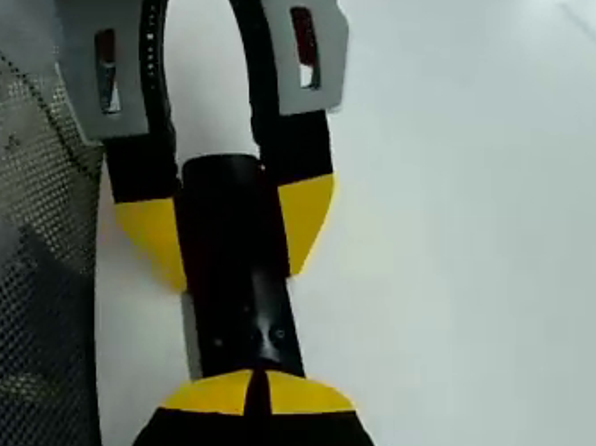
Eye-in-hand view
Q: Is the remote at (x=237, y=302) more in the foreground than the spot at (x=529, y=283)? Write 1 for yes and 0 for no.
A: 1
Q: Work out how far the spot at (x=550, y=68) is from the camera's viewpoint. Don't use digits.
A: Twenty-eight centimetres.
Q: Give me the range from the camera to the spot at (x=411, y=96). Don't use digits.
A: Twenty-two centimetres.
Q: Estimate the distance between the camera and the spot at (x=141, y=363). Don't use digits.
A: Fourteen centimetres.
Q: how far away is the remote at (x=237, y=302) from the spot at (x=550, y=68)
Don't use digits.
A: Thirty-five centimetres.
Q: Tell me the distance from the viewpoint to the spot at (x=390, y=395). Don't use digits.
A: Fourteen centimetres.
